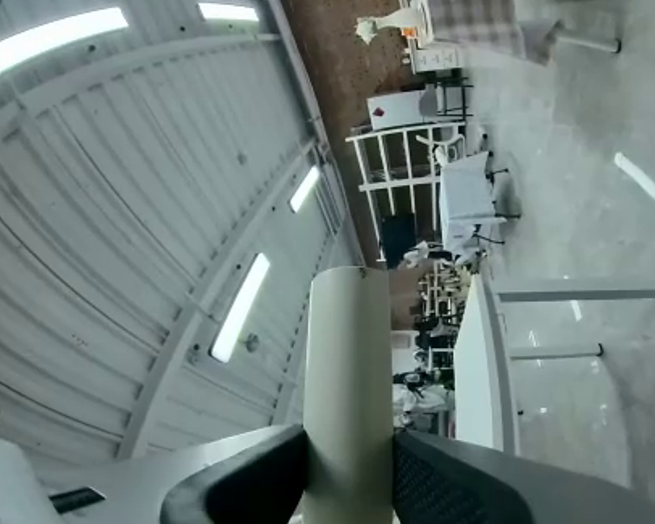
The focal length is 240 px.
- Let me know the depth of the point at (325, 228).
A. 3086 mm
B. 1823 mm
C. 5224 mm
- C
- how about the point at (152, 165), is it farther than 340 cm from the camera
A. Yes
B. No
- B
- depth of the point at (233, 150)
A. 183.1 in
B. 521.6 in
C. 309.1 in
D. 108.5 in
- D
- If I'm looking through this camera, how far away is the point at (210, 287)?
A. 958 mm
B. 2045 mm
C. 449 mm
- B
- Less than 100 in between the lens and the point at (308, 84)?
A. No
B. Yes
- A
